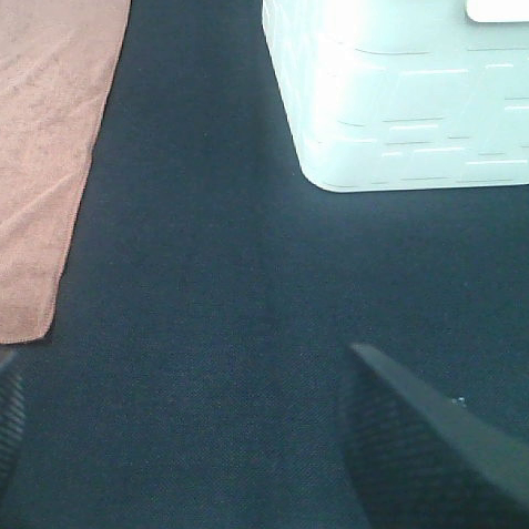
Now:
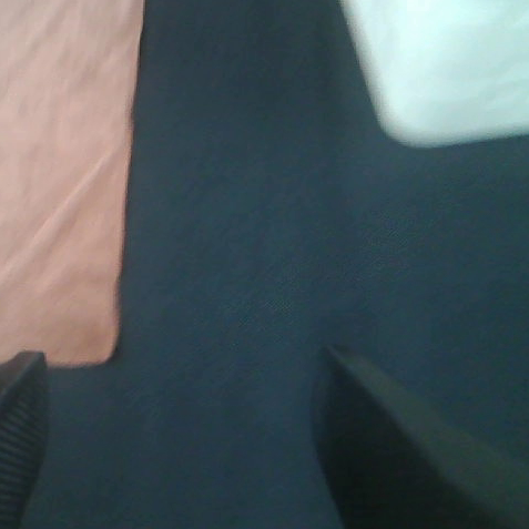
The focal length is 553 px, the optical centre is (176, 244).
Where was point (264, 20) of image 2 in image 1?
[210, 98]
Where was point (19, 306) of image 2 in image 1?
out of view
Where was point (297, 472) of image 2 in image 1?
[209, 447]
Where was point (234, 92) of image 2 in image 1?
[181, 144]
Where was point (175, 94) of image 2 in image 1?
[131, 141]
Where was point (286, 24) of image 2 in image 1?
[228, 103]
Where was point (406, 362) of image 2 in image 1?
[311, 358]
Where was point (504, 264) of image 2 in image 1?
[393, 288]
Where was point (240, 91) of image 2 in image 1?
[186, 144]
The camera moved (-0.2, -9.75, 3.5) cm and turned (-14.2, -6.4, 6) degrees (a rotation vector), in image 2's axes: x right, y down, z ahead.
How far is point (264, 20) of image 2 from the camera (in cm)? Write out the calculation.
In image 1: (210, 98)
Lens distortion: small
Corrected for the turn = (210, 98) rotated by (14.2, 6.4, -6) degrees = (255, -72)
Shift in y = -72 − 20 = -92 px
Pixels from centre = -72 − 244 = -316 px
Depth = (focal length × move down − pixels from centre × move ahead) / shift = (553 × (-9.75) − (-316) × 3.5) / (-92) = (-5391.75 − (-1106)) / (-92) = -4285.75 / (-92) = 46.6 cm
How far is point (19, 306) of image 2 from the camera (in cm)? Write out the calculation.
In image 1: out of view, so can't triangulate
Estimated depth ≈ 38.2 cm
